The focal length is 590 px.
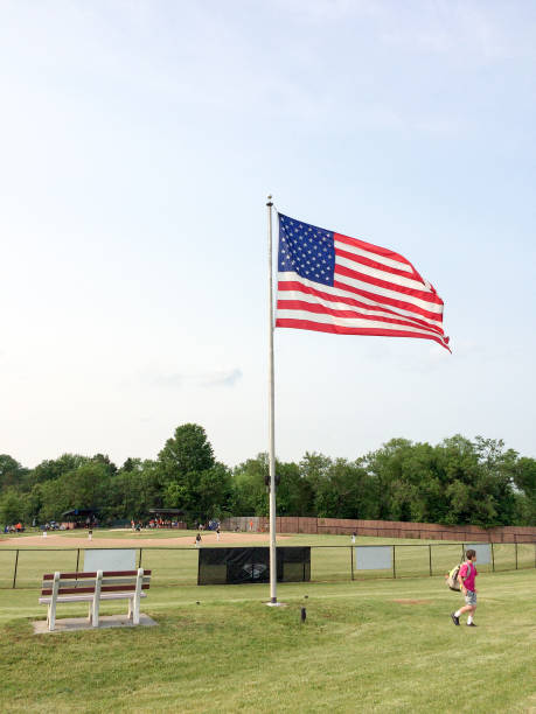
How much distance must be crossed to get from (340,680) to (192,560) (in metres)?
32.3

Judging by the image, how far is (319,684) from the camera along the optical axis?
9008mm

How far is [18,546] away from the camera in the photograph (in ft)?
169

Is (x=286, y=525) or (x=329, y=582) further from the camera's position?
(x=286, y=525)

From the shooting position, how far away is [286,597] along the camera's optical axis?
724 inches

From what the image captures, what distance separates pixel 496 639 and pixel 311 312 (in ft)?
28.7

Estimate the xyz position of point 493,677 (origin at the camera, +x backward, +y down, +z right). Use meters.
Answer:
(-9.27, 5.00, 3.52)

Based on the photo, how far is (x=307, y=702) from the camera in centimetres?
818

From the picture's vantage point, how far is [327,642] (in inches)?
466

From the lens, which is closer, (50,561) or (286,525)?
(50,561)

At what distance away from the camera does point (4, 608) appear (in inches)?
695

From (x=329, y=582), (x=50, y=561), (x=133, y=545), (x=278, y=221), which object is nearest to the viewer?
(x=278, y=221)

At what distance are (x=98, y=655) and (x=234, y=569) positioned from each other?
14.4 m

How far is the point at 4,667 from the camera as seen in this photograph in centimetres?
922

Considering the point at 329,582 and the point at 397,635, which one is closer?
the point at 397,635

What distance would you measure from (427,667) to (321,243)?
35.8 ft

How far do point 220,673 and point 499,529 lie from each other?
7882 centimetres

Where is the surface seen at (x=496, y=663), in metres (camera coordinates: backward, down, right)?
(-10.11, 5.21, 3.89)

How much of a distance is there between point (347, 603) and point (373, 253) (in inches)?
381

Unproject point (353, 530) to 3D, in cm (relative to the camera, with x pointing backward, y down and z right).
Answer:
(-7569, 2209, 1086)

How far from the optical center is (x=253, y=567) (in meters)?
24.0

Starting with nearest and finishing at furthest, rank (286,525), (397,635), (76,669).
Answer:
1. (76,669)
2. (397,635)
3. (286,525)

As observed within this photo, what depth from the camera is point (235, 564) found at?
23844 millimetres
